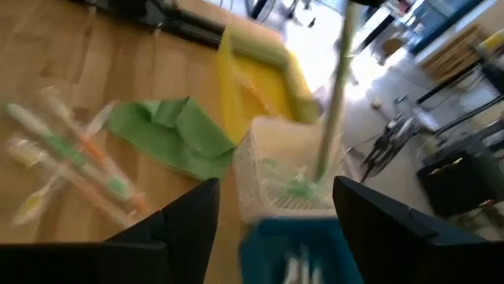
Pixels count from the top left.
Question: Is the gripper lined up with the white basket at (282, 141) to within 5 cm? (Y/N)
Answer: N

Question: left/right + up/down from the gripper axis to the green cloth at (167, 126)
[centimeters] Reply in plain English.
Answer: The alignment correction needed for the green cloth at (167, 126) in the gripper's frame is 14.8 cm left and 5.9 cm down.

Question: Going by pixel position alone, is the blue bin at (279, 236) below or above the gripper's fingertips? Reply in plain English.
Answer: In the photo, the blue bin at (279, 236) is below the gripper's fingertips.

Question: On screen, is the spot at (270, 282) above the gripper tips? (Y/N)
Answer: N.

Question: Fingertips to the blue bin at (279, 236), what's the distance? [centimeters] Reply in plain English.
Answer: The gap between the jaw tips and the blue bin at (279, 236) is about 30.5 cm.

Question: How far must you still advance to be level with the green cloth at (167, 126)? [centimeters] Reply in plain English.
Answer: Projected onto the approach axis, the distance from the fingertips to the green cloth at (167, 126) comes to 27.5 cm.

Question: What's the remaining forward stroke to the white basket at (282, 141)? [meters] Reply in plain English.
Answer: The approach depth from the fingertips to the white basket at (282, 141) is about 0.317 m.

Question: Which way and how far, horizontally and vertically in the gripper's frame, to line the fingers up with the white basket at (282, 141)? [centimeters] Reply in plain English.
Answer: Aligning the claw with the white basket at (282, 141) in the gripper's frame takes 3.2 cm right and 9.9 cm down.

